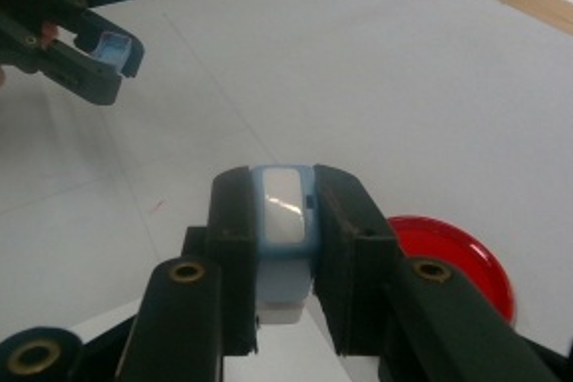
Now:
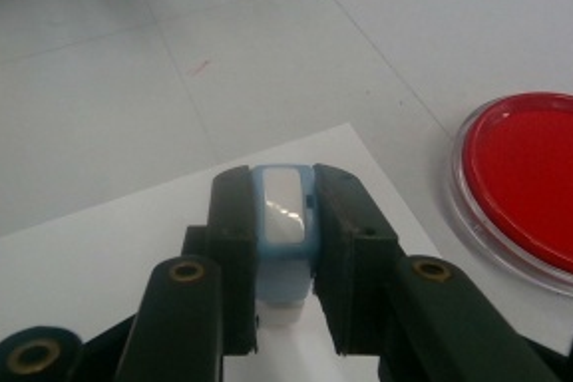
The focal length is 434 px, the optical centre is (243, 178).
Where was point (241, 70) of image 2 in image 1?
[187, 206]
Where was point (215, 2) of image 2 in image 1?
[169, 151]
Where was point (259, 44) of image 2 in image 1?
[202, 184]
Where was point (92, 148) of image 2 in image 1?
[72, 278]
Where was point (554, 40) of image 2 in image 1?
[425, 166]
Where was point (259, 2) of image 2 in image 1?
[203, 149]
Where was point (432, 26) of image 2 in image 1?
[334, 160]
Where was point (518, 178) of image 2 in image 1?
hidden
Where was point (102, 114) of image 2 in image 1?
[80, 249]
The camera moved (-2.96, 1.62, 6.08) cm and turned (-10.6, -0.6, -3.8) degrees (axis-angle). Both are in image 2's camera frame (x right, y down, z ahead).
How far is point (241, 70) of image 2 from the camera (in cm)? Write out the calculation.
In image 1: (187, 206)
Lens distortion: small
Corrected for the turn = (187, 206) rotated by (10.6, 0.6, 3.8) degrees = (192, 122)
Disparity in y = 122 - 70 = 52 px
Pixels from centre = 122 - 178 = -56 px
Depth = (focal length * move down - pixels from centre * move ahead) / disparity = (434 * 1.62 - (-56) * 6.08) / 52 = (703.08 - (-340.48)) / 52 = 1043.56 / 52 = 20.1 cm
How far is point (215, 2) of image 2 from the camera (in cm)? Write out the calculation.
In image 1: (169, 151)
Lens distortion: small
Corrected for the turn = (169, 151) rotated by (10.6, 0.6, 3.8) degrees = (176, 64)
Disparity in y = 64 - 2 = 62 px
Pixels from centre = 64 - 178 = -114 px
Depth = (focal length * move down - pixels from centre * move ahead) / disparity = (434 * 1.62 - (-114) * 6.08) / 62 = (703.08 - (-693.12)) / 62 = 1396.2 / 62 = 22.5 cm
